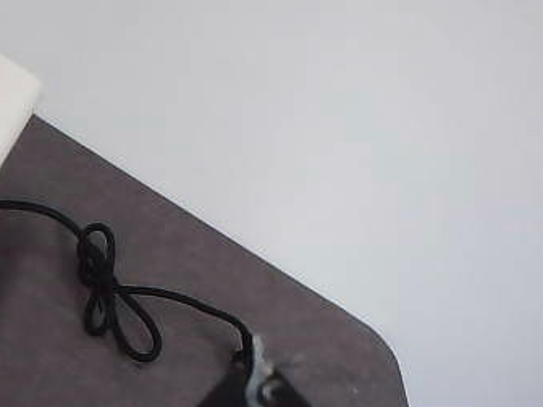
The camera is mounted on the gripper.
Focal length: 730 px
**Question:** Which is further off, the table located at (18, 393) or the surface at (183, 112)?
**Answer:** Probably the surface at (183, 112).

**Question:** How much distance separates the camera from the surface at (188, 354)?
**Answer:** It's 70.1 centimeters away.

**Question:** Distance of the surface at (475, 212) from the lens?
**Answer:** 89.4 centimeters.

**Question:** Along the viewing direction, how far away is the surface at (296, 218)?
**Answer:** 90.5 centimeters from the camera.

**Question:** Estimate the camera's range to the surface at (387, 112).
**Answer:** Close to 82.7 centimeters.

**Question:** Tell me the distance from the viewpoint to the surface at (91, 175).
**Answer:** It's about 81.7 centimeters away.

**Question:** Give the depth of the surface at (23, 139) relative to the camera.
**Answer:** Maybe 77.6 centimeters.

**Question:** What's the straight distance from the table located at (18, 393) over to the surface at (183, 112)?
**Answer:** About 39.3 centimeters.

